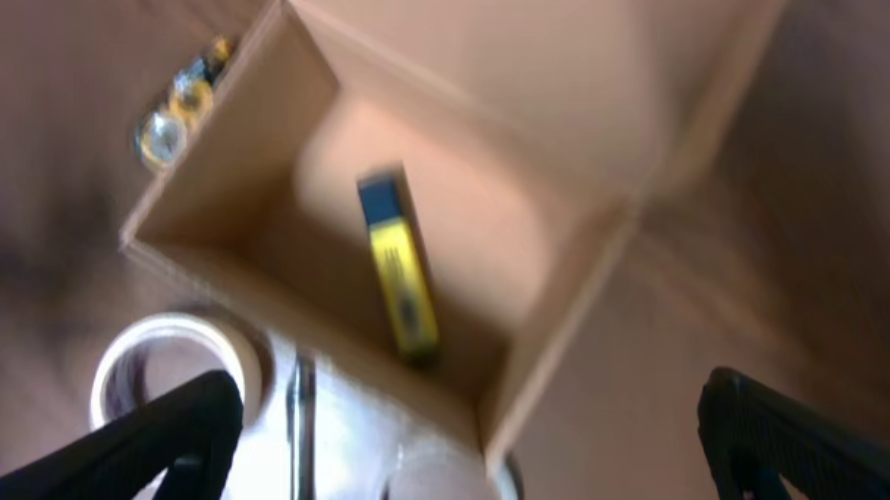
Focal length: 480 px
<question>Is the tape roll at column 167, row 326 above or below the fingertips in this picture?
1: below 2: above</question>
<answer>2: above</answer>
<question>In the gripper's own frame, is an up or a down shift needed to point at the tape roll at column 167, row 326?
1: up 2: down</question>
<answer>2: down</answer>
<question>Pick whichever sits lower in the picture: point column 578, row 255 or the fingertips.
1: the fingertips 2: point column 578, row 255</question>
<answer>1: the fingertips</answer>
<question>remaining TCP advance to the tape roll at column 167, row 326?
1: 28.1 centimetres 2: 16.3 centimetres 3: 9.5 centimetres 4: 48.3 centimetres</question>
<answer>2: 16.3 centimetres</answer>
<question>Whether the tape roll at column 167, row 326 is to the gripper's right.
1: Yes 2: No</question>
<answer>2: No</answer>
